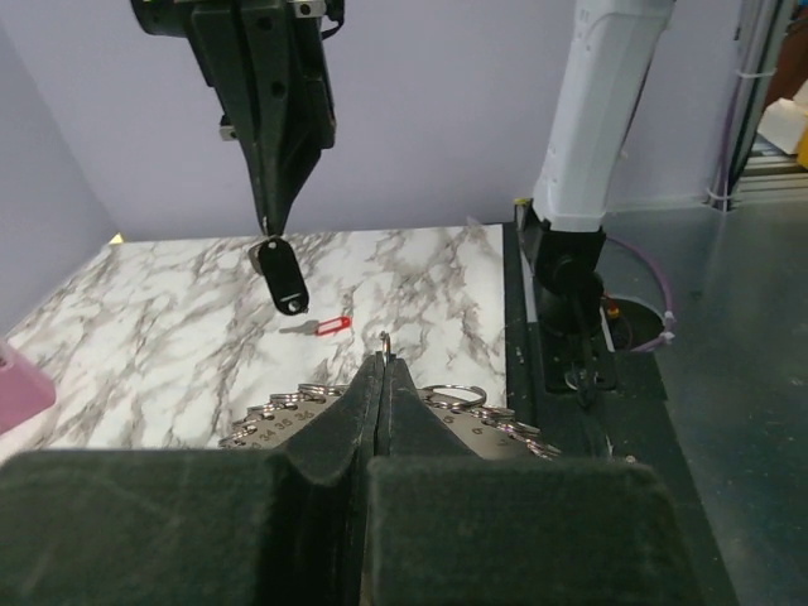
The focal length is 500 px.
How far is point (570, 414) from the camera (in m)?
0.48
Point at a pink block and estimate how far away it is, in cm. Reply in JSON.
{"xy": [27, 390], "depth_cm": 55.9}
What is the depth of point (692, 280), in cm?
60.7
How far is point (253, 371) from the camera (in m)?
0.58
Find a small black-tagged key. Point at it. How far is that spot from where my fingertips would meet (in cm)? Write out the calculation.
Where the fingertips would meet: at (386, 371), depth ≈ 14.9 cm
Small black-tagged key: at (273, 258), depth ≈ 30.2 cm
Forward = object depth - fingertip depth = 30.2 - 14.9 = 15.3 cm
Right of the fingertips ≈ -7.5 cm
Down from the fingertips ≈ -5.0 cm
Straight-line distance = √(forward² + right² + down²) = √(15.3² + (-7.5)² + (-5.0)²) = 17.8 cm
